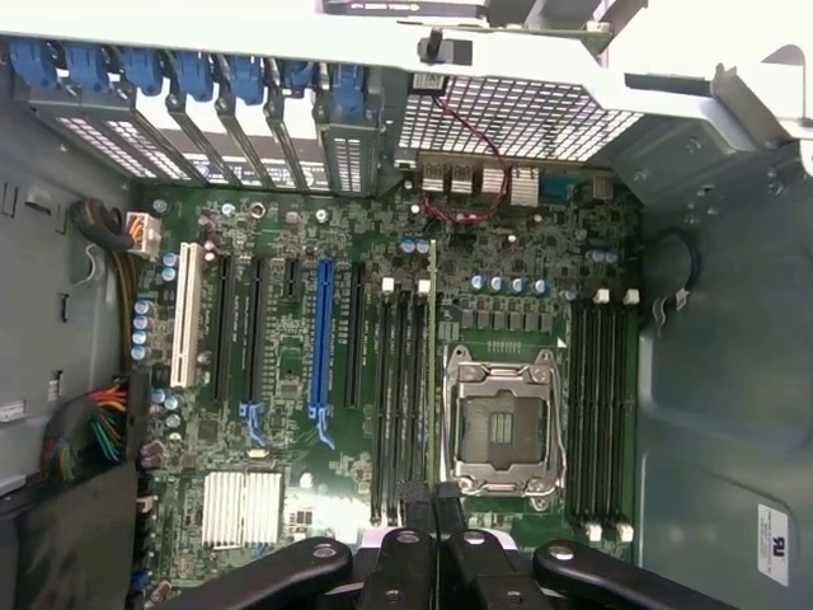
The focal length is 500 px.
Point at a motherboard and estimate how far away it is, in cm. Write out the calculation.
Position in the image: (339, 350)
Endpoints: (152, 394), (634, 380)
Span in the image = √((634 − 152)² + (394 − 380)²) = 482 px
True span ≈ 30.3 cm
Distance = focal length × true span ÷ span in the image = 500 × 30.3 ÷ 482 = 31.4 cm
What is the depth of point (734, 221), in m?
0.248
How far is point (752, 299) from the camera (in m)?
0.235
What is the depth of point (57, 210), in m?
0.238
